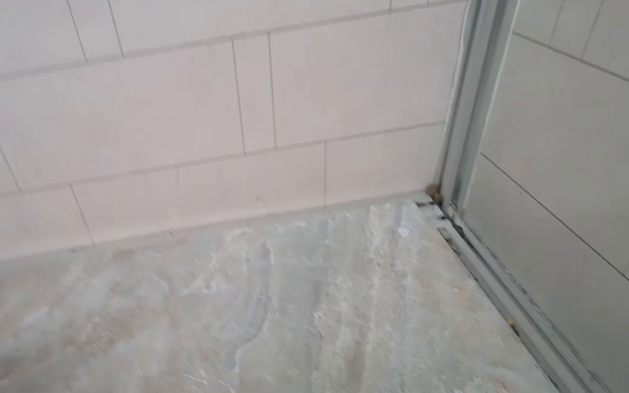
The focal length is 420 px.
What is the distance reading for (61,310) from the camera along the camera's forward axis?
0.393 metres

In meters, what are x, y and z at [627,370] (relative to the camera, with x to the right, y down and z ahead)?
(0.237, 0.129, 0.362)

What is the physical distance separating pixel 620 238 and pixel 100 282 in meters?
0.474

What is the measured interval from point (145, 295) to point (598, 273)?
409 millimetres

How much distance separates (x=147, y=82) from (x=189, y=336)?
0.806 feet

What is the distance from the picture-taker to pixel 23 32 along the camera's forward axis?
1.195ft

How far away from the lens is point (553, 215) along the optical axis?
1.422 feet

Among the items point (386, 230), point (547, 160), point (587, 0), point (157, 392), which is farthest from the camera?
point (386, 230)

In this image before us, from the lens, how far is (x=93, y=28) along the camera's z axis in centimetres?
38.1

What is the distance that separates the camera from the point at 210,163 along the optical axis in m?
0.483

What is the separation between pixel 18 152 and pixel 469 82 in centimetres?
49.3

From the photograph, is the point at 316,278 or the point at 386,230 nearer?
the point at 316,278

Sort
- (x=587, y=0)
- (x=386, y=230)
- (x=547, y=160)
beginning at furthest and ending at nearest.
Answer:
(x=386, y=230)
(x=547, y=160)
(x=587, y=0)

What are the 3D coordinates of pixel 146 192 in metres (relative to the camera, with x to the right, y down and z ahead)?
(-0.204, -0.004, 0.479)

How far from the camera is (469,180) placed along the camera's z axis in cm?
53.9

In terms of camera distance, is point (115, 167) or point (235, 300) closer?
point (235, 300)

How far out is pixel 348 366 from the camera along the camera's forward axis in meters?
0.349

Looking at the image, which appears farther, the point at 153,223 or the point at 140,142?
the point at 153,223

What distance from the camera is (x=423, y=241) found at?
0.477m

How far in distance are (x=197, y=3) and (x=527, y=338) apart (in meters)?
0.413

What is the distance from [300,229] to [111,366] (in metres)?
0.249

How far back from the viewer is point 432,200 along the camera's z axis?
55.6 centimetres

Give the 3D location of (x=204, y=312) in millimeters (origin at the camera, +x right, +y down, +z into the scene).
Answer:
(-110, 108, 393)
